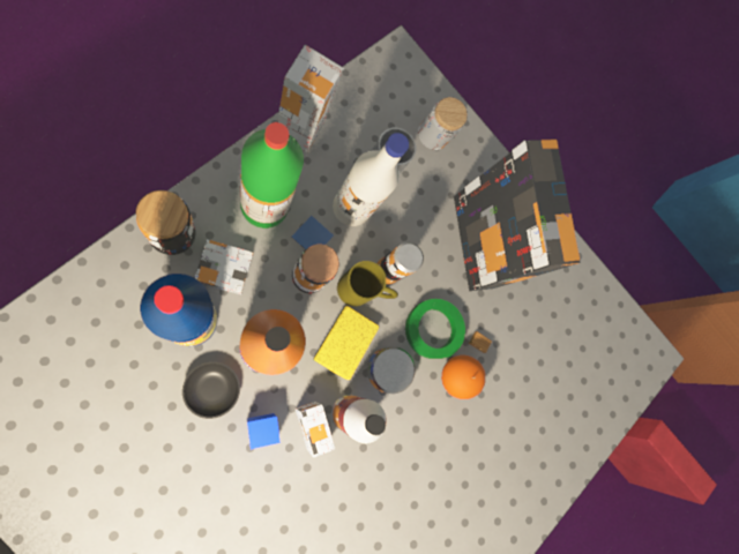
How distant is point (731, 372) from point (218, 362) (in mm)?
1944

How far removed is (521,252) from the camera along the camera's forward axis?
2.723ft

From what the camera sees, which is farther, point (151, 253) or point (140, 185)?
point (140, 185)

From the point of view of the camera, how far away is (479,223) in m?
0.955

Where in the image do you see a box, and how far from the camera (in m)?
(223,267), 0.885 m

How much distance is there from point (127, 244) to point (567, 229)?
730 millimetres

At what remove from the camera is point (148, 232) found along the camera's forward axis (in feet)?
2.528

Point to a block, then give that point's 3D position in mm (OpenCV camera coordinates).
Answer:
[263, 431], at (-171, 250, 824)

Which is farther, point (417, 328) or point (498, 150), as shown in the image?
point (498, 150)

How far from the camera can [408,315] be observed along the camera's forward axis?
983 millimetres

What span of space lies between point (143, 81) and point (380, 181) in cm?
146.1

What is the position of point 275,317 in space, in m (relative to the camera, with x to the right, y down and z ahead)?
(-0.123, 0.054, 0.666)

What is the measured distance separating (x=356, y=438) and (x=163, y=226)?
0.440 meters

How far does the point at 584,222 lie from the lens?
2219mm

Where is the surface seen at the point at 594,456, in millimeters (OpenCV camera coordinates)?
(458, 366, 1035)

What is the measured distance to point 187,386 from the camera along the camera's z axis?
2.792 ft

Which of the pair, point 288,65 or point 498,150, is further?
point 288,65

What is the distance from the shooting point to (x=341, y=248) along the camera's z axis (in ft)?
3.196

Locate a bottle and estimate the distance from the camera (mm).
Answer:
(179, 309), 605 mm

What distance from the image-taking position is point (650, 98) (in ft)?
7.976
